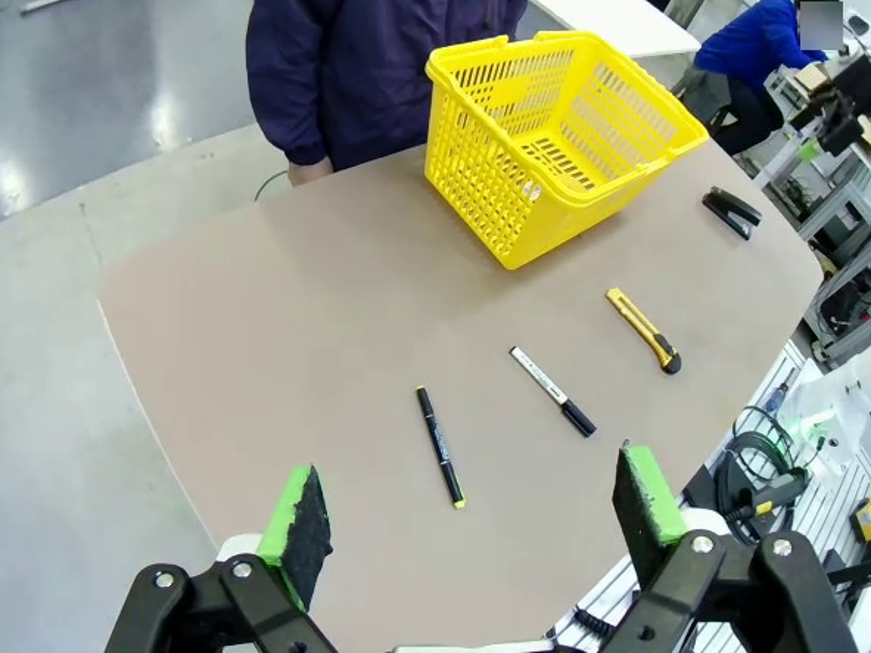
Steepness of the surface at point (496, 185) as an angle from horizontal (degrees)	81
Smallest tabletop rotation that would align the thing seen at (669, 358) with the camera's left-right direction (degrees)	55
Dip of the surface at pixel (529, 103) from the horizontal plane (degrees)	83
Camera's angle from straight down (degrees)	32
